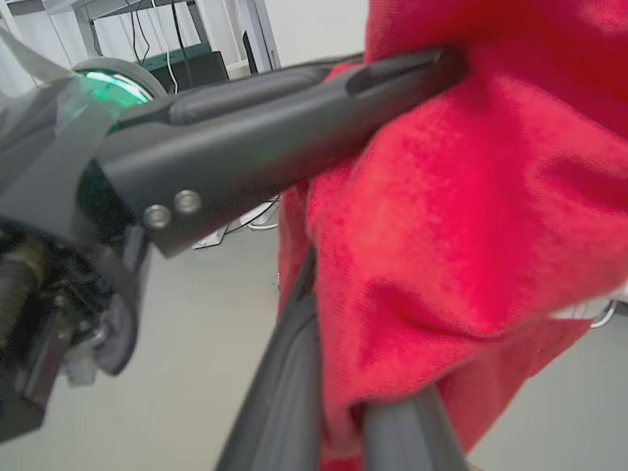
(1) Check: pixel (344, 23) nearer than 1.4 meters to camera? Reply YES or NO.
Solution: YES
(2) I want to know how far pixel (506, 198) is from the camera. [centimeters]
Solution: About 6.8 centimeters from the camera.
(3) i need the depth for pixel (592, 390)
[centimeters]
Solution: 56.1 centimeters from the camera.
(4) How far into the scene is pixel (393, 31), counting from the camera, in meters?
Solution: Close to 0.085 meters.
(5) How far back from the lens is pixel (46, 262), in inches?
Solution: The camera is 2.9 inches from pixel (46, 262).
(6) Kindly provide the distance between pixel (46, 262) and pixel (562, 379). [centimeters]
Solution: About 71.1 centimeters apart.
